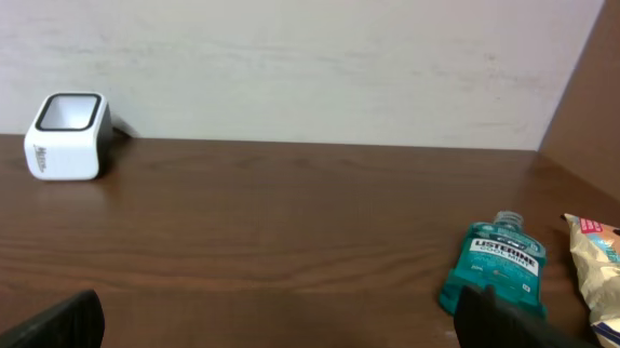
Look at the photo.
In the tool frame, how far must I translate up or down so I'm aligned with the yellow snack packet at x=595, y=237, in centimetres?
down: 12.2 centimetres
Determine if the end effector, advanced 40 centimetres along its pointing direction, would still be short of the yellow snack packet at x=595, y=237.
nope
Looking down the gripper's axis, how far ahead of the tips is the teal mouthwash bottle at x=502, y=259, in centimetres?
20.1 centimetres
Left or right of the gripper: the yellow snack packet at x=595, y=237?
right
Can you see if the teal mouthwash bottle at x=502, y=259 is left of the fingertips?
nope
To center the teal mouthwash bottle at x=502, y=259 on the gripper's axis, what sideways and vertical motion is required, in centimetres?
right: 21.5 centimetres; down: 12.2 centimetres
